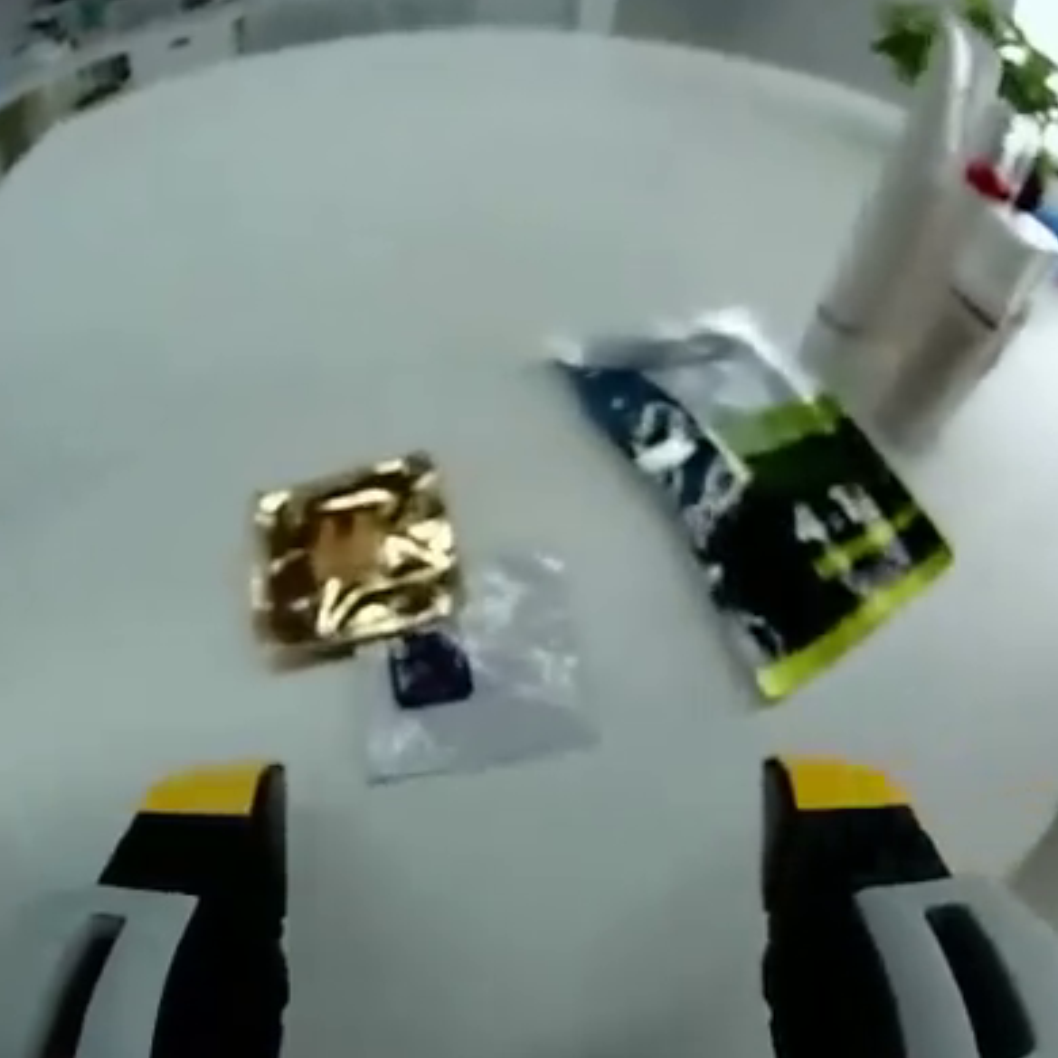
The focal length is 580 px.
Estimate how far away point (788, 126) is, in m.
0.539
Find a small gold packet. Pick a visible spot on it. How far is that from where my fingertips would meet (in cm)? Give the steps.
Where the fingertips would meet: pixel (494, 743), depth: about 12.4 cm
Small gold packet: pixel (356, 546), depth: about 17.7 cm
Forward = object depth - fingertip depth = 17.7 - 12.4 = 5.3 cm
Right of the fingertips: about -4.4 cm
Down from the fingertips: about -4.2 cm
Straight-line distance = sqrt(forward^2 + right^2 + down^2) = sqrt(5.3^2 + (-4.4)^2 + (-4.2)^2) = 8.1 cm
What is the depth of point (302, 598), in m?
0.166
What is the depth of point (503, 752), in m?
0.148
